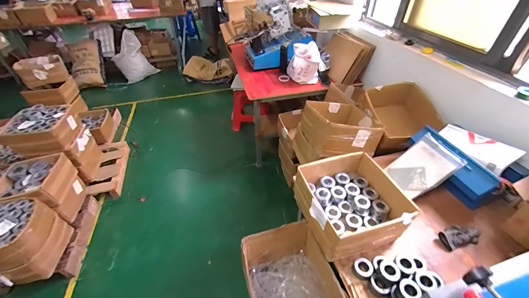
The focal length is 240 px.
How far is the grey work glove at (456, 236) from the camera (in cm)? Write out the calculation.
Endpoints: (441, 241), (479, 231)
True span: about 15.0 cm
Span in the image = sqrt((479 - 441)^2 + (241 - 231)^2) = 39 px
Distance = focal length * true span / span in the image = 240 * 15.0 / 39 = 92.3 cm
